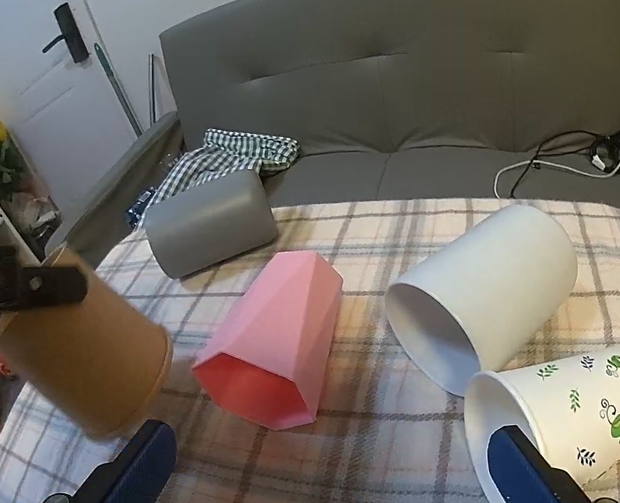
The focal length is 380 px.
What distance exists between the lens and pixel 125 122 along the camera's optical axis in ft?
4.056

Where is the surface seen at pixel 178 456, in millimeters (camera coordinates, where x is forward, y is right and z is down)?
(197, -84, 122)

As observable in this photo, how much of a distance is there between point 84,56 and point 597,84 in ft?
4.992

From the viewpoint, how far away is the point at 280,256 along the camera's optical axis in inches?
9.54

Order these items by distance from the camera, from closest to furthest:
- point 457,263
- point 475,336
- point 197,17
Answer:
point 475,336
point 457,263
point 197,17

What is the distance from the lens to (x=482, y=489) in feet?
0.457

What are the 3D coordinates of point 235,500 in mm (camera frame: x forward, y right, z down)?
(168, -43, 131)

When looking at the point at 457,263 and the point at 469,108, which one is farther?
the point at 469,108

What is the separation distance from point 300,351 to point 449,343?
93 mm

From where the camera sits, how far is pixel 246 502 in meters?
0.166

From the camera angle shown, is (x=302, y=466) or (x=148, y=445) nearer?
(x=148, y=445)

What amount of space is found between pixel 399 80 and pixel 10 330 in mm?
835

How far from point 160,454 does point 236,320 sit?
9.9 centimetres

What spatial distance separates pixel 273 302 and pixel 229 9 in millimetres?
904

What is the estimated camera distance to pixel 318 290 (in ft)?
0.697

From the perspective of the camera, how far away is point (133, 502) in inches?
2.71

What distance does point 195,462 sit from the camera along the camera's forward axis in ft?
0.628

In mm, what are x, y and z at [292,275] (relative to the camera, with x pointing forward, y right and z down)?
(215, -10, 14)

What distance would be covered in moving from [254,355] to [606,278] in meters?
0.245

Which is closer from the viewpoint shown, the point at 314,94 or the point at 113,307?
the point at 113,307

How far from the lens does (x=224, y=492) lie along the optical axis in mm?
173

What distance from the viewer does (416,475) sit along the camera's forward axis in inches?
6.16

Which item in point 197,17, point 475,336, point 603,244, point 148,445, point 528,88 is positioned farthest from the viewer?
point 197,17
